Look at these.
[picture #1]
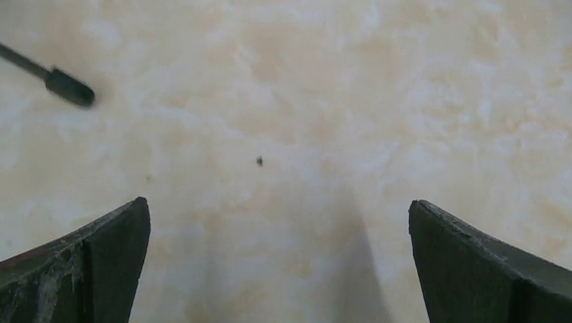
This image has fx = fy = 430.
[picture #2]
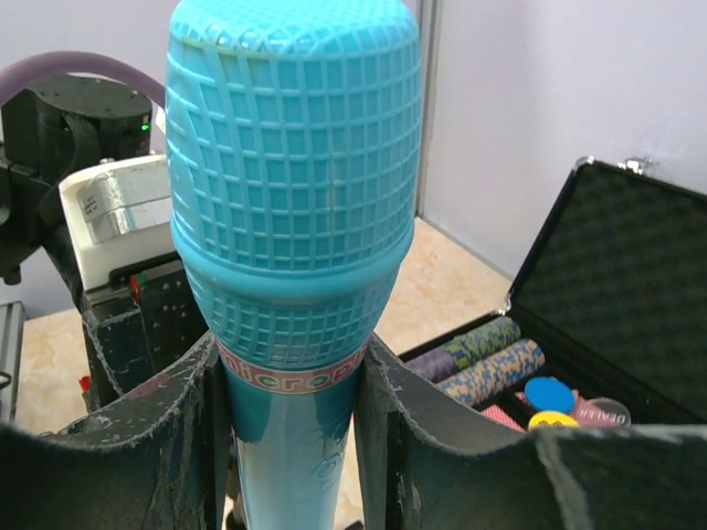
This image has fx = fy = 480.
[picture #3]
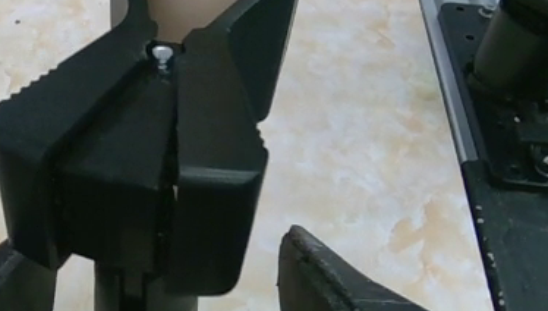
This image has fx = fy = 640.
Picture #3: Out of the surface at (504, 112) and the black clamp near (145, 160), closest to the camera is the black clamp near (145, 160).
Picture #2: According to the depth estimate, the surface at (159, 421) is 7.3 cm from the camera.
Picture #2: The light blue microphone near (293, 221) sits 7.0 cm from the camera.
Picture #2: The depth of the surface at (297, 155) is 6.5 cm.
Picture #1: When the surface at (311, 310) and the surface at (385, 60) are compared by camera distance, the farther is the surface at (385, 60).
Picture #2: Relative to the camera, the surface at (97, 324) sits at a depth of 18.1 cm.
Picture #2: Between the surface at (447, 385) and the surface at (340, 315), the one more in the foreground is the surface at (340, 315).
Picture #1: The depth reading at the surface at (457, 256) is 10.8 cm.
